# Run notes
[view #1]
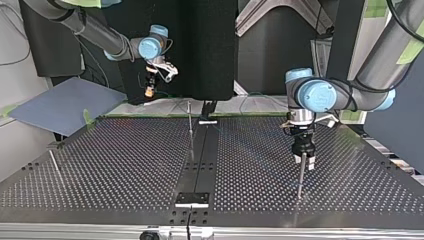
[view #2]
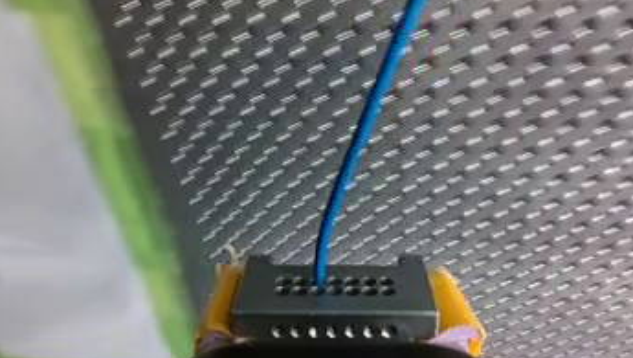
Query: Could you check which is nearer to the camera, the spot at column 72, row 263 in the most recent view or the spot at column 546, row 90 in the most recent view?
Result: the spot at column 546, row 90 in the most recent view
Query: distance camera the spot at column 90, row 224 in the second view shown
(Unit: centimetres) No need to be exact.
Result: 46 cm
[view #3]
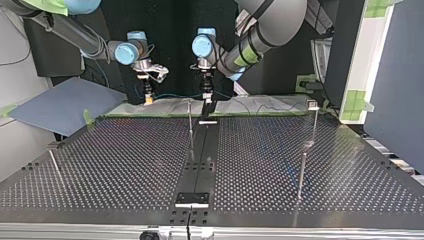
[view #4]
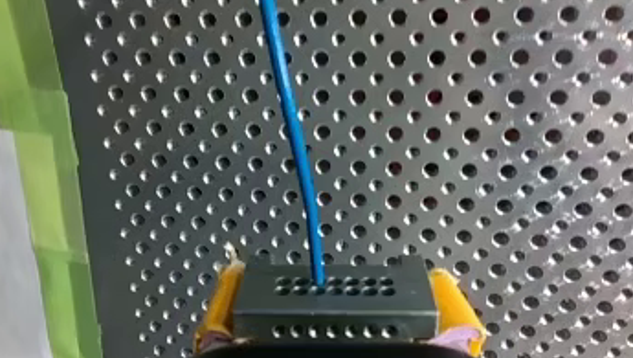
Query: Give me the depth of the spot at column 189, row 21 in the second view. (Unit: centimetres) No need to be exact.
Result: 32 cm
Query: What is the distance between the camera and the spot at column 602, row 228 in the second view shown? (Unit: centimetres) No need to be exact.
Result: 36 cm
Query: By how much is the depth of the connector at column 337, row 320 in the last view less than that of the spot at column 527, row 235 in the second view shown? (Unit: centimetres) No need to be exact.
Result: 28 cm
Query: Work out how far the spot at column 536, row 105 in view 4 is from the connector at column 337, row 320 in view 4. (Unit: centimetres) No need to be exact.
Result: 22 cm
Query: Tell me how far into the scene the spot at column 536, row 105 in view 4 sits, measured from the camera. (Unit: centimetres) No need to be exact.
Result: 28 cm
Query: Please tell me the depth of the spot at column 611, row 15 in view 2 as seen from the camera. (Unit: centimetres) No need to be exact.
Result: 28 cm
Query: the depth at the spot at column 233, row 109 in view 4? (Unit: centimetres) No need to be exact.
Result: 32 cm
